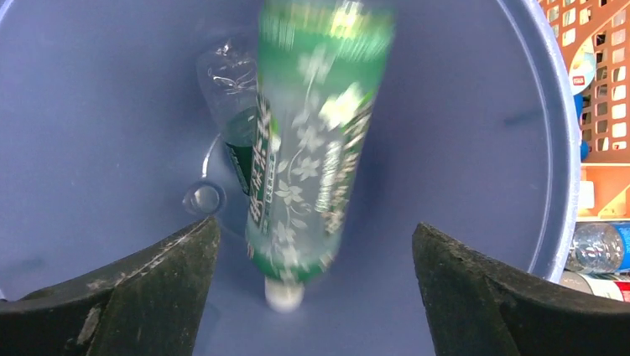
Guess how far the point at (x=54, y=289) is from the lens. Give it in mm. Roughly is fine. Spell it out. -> Seventy-nine millimetres
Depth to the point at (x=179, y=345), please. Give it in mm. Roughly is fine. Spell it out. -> One hundred eleven millimetres
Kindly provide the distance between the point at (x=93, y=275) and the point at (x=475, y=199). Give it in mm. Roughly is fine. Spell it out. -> One hundred sixty-six millimetres
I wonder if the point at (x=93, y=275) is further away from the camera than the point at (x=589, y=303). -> Yes
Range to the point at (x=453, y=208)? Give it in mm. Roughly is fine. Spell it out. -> One hundred ninety-two millimetres
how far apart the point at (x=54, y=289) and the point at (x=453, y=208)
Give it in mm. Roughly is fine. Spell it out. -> One hundred seventy-three millimetres
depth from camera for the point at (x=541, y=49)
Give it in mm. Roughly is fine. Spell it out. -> One hundred fifty-six millimetres
